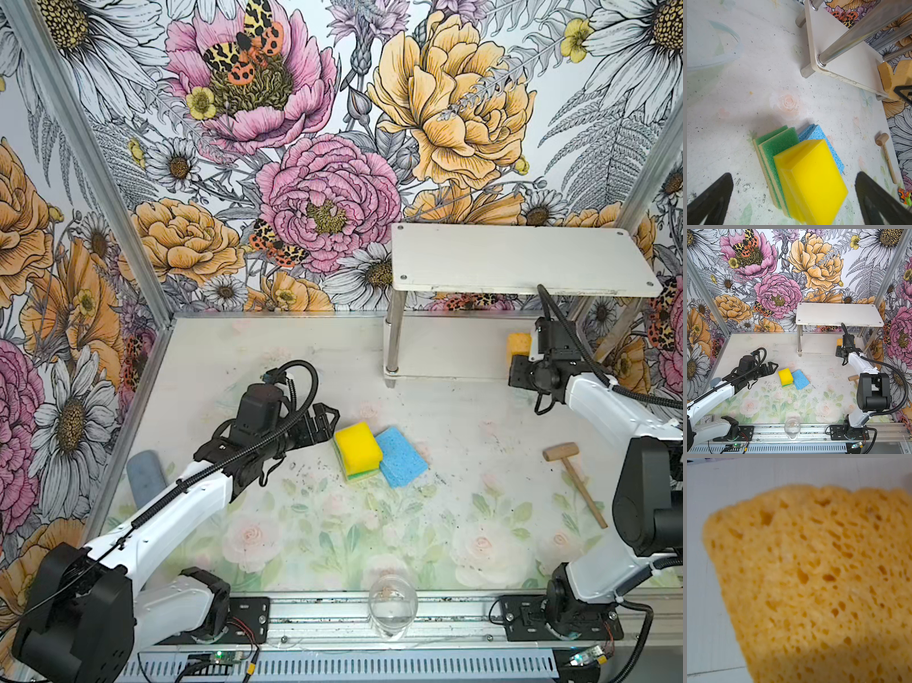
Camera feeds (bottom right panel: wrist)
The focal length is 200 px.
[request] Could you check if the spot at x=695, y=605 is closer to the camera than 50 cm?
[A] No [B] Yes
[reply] B
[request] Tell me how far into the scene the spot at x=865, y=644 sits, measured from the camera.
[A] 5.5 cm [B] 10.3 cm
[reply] A
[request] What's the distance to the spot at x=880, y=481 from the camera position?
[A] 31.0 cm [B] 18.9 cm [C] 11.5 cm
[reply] B
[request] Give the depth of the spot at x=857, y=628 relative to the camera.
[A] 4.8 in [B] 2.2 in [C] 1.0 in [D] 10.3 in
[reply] B
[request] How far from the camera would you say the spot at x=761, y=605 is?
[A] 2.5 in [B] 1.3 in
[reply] A
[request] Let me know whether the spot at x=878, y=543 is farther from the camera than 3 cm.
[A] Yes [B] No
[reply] A
